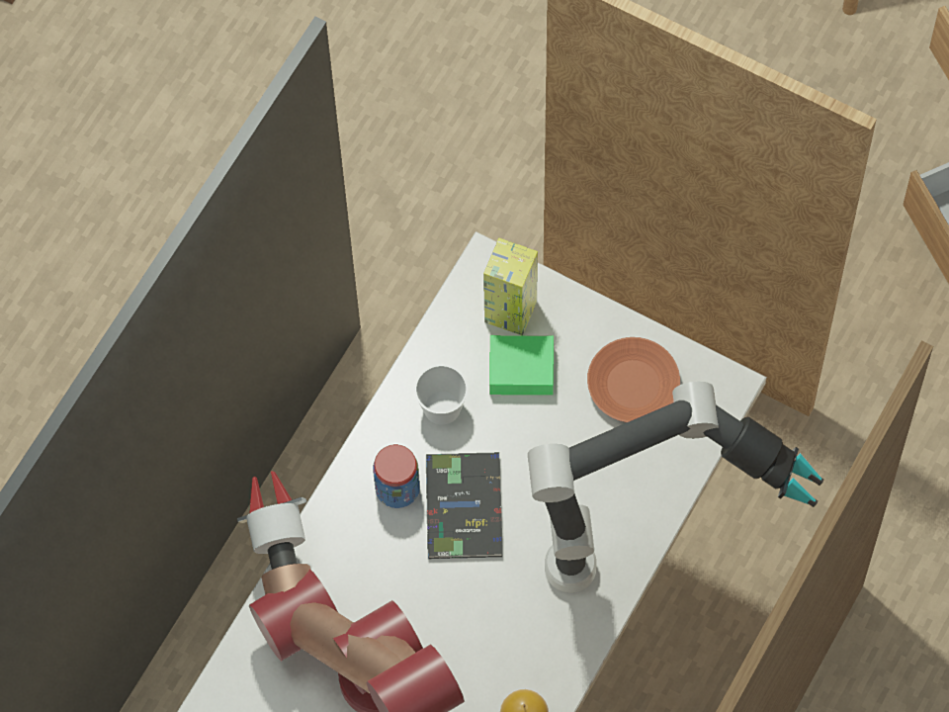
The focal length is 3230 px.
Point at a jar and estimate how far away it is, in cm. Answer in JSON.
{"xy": [396, 476], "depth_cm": 500.3}
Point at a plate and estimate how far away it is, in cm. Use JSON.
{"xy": [632, 378], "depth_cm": 517.5}
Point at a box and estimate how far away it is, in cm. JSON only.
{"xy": [510, 286], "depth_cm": 505.2}
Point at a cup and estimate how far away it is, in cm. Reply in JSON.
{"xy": [441, 393], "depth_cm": 516.9}
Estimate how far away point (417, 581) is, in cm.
504.7
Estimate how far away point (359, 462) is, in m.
5.13
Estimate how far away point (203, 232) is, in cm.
485.7
